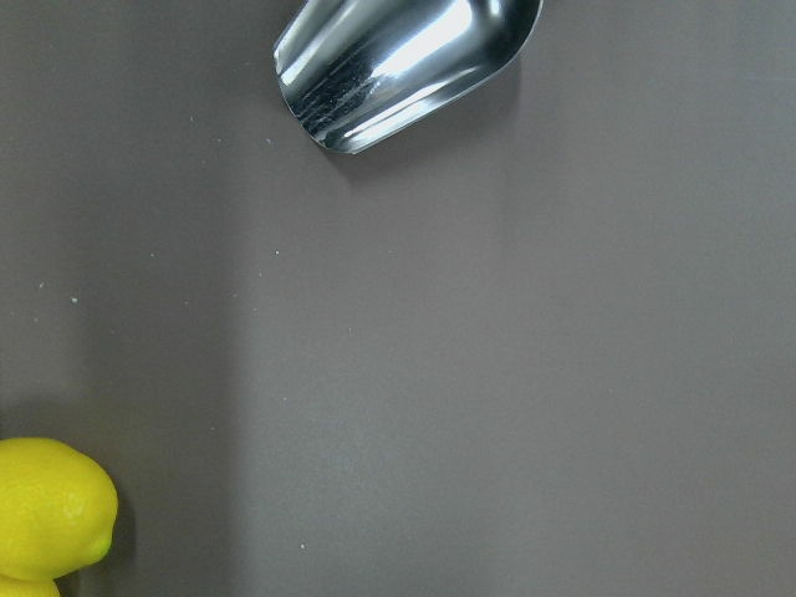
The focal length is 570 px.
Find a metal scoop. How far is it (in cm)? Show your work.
Position in the image: (366, 67)
Edges: (277, 76), (491, 76)
Size in the image = 491 − 277 = 214 px
Actual size ≈ 11.5 cm
Depth = focal length × actual size ÷ size in the image = 570 × 11.5 ÷ 214 = 30.6 cm
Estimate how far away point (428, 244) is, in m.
0.340
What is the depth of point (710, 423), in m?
0.365
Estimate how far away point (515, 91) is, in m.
0.333
